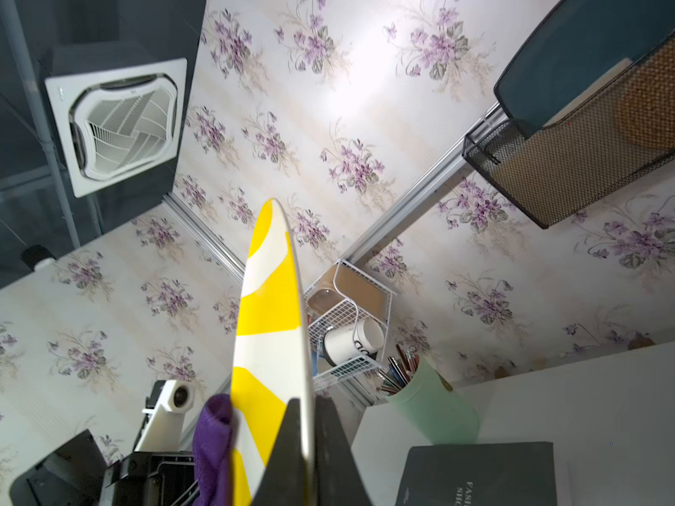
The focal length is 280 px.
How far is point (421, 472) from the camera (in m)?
0.523
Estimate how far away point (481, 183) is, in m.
0.489
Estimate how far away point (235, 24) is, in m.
0.581
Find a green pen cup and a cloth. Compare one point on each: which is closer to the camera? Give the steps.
Green pen cup: at (432, 407), depth ≈ 53.6 cm
Cloth: at (210, 442), depth ≈ 25.9 cm
Comparison: 25.9 < 53.6
Closer to the camera: cloth
